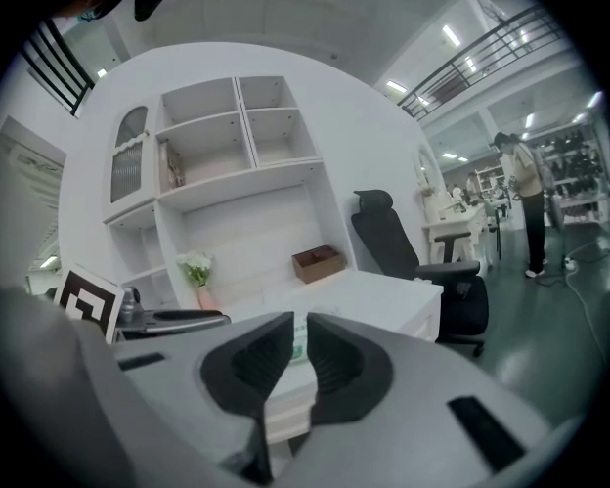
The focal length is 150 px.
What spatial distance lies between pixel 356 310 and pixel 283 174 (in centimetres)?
58.9

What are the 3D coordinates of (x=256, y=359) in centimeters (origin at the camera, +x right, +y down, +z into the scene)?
(-2.5, 6.2, 6.5)

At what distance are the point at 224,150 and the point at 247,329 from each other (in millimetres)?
925

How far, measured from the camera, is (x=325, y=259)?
665 millimetres

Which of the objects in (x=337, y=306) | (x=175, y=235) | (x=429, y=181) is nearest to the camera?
(x=337, y=306)

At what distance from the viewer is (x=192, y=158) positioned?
0.617 m

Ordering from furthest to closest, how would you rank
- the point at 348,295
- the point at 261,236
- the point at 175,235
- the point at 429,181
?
the point at 429,181, the point at 261,236, the point at 175,235, the point at 348,295

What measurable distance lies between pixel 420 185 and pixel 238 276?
174.2 centimetres

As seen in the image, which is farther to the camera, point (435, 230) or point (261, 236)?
point (435, 230)

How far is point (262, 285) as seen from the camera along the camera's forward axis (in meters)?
0.723

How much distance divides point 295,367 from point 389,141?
1688 mm

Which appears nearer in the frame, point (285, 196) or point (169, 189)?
point (169, 189)

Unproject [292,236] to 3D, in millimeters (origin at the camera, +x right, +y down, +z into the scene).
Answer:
(-66, -42, 786)

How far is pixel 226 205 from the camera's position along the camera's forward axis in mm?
683

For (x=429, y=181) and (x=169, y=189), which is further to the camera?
(x=429, y=181)

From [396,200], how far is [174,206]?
143.7 centimetres

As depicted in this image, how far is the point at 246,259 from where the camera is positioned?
0.707 m

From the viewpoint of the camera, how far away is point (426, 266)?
0.475 meters

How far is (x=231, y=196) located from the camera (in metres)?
0.655

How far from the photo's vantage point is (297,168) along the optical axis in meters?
0.597

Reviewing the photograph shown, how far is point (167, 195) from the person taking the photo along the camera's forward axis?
1.307 feet

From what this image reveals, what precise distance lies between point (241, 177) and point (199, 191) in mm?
178

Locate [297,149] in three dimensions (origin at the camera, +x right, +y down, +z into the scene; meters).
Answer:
(-0.038, -0.519, 0.723)
